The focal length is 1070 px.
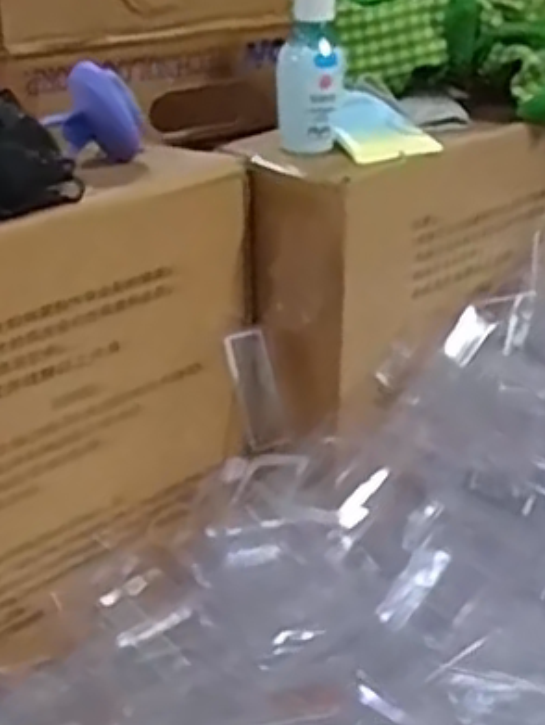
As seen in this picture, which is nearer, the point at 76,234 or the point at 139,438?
the point at 76,234

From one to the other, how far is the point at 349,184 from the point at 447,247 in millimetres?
113

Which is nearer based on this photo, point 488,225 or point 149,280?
point 149,280

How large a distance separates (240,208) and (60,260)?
13.2 cm

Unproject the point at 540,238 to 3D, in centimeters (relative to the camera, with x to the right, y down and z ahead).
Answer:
(18.8, -8.6, 78.2)

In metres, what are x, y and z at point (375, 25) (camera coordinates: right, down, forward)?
(0.067, -0.224, 0.740)

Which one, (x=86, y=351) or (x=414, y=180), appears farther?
(x=414, y=180)

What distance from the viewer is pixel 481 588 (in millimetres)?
604

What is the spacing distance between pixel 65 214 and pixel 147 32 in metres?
0.324

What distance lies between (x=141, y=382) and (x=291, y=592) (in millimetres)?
154

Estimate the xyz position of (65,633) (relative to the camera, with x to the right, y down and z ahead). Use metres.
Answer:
(-0.127, 0.166, 0.636)

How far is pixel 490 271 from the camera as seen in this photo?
29.60 inches

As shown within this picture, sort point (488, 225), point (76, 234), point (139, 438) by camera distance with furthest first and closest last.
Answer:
point (488, 225), point (139, 438), point (76, 234)

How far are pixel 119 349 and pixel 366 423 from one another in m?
0.170

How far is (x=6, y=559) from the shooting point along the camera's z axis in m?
0.591

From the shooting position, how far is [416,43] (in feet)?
2.454

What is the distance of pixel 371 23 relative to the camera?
739mm

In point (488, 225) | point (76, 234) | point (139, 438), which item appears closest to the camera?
point (76, 234)

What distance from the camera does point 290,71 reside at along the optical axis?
64.8cm

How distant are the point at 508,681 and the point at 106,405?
26.9 centimetres

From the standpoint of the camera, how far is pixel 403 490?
64.8cm

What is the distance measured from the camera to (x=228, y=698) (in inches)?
22.02

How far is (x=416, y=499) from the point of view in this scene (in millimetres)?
645
